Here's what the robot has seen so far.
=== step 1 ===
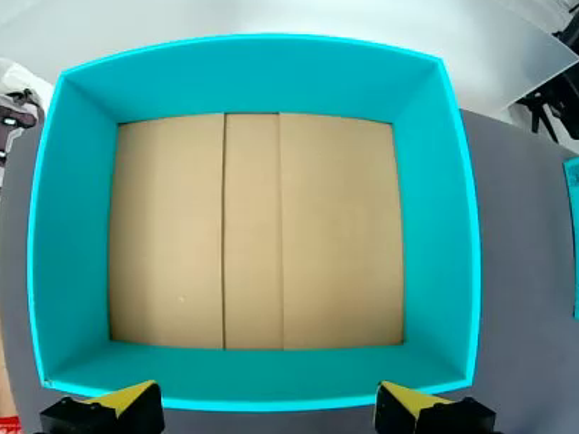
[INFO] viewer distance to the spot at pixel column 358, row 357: 277 mm
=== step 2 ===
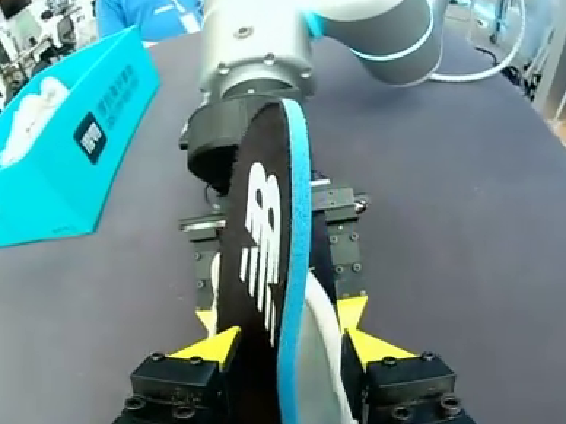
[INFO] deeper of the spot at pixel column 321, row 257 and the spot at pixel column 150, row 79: the spot at pixel column 150, row 79
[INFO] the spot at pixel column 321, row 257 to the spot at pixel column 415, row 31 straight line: 214 mm
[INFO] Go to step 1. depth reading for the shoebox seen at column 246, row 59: 253 mm
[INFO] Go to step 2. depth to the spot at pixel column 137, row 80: 466 mm
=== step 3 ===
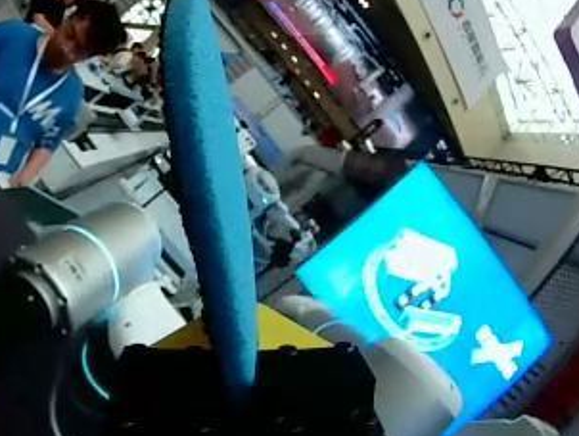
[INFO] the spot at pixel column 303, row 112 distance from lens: 6548 mm
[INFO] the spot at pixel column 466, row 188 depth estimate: 3987 mm
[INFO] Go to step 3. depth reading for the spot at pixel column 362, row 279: 1495 mm
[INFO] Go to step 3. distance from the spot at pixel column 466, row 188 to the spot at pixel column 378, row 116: 2773 mm
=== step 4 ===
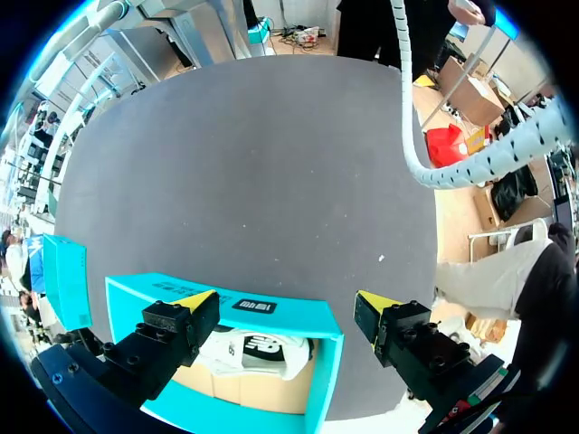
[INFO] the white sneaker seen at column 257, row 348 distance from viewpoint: 253 mm
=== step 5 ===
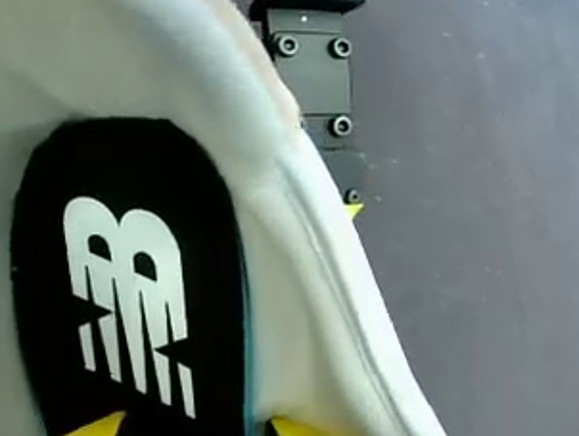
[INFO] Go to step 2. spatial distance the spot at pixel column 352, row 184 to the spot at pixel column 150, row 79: 444 mm
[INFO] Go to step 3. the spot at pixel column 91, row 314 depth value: 341 mm
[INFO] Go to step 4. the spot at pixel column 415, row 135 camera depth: 345 mm
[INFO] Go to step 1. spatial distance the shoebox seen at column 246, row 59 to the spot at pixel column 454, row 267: 263 mm
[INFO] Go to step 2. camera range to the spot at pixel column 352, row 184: 314 mm
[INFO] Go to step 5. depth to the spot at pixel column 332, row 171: 97 mm
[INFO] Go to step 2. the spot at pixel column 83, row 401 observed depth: 212 mm
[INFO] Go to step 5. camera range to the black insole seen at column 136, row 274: 91 mm
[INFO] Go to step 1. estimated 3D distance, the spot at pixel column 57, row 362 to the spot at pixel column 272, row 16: 615 mm
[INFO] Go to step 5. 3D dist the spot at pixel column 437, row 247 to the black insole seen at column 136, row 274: 121 mm
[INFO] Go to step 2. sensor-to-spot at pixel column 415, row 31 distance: 223 mm
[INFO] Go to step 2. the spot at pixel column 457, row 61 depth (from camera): 438 mm
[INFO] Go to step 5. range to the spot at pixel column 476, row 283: 164 mm
